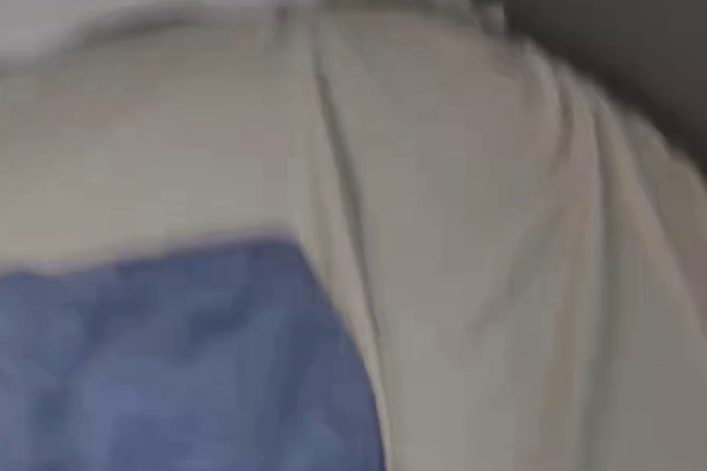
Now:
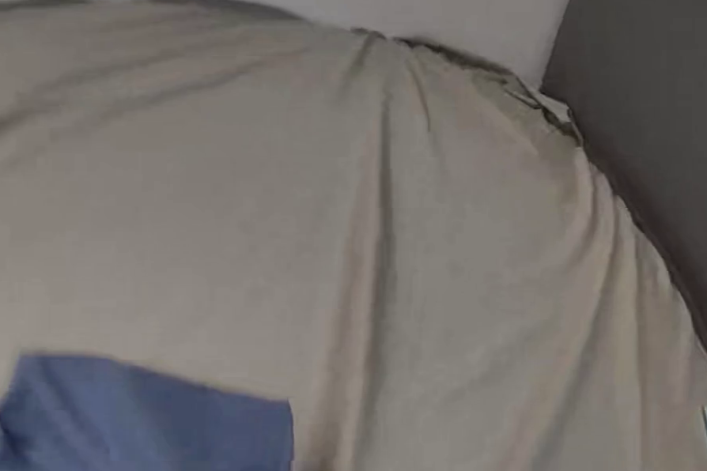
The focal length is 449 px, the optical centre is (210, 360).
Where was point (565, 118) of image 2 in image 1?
[503, 19]
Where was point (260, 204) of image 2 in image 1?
[212, 194]
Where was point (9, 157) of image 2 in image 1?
out of view
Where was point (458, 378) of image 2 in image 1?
[476, 305]
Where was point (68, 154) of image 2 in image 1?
[12, 210]
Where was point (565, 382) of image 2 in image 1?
[594, 273]
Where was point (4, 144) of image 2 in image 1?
out of view
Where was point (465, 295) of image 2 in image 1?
[456, 215]
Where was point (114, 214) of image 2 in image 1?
[66, 252]
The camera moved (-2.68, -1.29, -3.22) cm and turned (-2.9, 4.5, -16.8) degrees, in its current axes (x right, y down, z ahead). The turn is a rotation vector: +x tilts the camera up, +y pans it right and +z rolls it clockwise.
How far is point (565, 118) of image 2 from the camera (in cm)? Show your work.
Same point in image 1: (503, 19)
Lens distortion: too large to triangulate
Estimated depth: about 60.9 cm
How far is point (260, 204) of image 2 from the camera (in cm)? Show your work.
Same point in image 1: (212, 194)
Lens distortion: too large to triangulate
Estimated depth: about 36.1 cm
